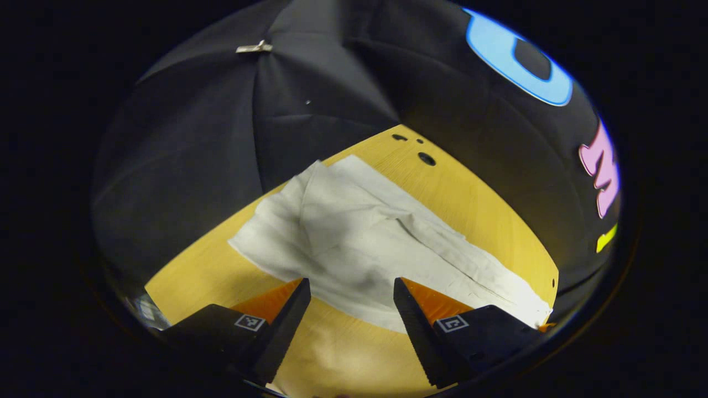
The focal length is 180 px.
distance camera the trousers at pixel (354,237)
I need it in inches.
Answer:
Depth: 8.3 inches.
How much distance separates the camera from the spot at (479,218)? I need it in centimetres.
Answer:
Roughly 32.5 centimetres.
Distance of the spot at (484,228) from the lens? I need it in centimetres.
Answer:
About 30.7 centimetres.
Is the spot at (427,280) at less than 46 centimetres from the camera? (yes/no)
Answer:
Yes.
